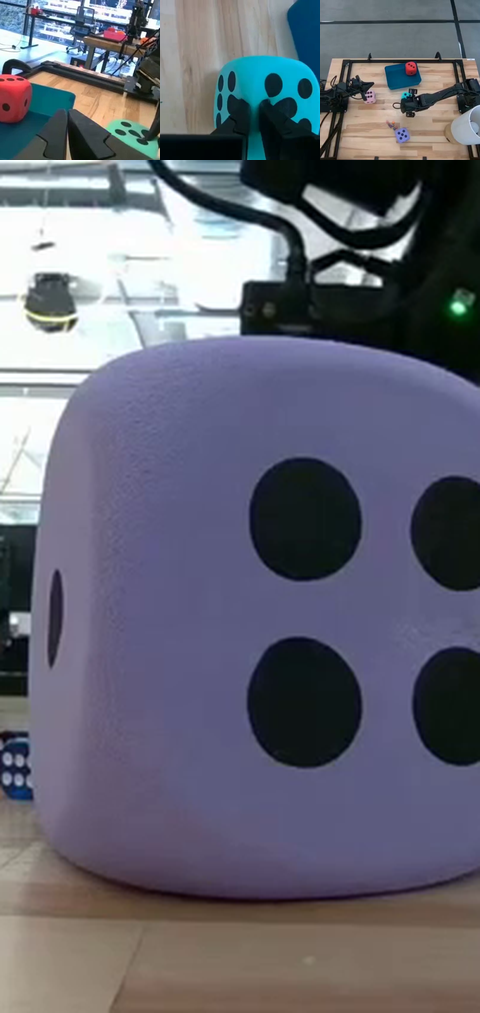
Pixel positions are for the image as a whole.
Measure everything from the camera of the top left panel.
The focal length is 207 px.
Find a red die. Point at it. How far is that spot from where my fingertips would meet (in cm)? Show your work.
Where the fingertips would meet: at (68, 117), depth ≈ 11.0 cm
Red die: at (8, 97), depth ≈ 39.7 cm
Forward = object depth − fingertip depth = 39.7 − 11.0 = 28.7 cm
Right of the fingertips ≈ -8.9 cm
Down from the fingertips ≈ 1.3 cm
Distance = √(forward² + right² + down²) = √(28.7² + (-8.9)² + 1.3²) = 30.1 cm
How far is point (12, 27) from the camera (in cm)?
496.4
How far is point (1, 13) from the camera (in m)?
4.979
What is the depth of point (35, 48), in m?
4.704
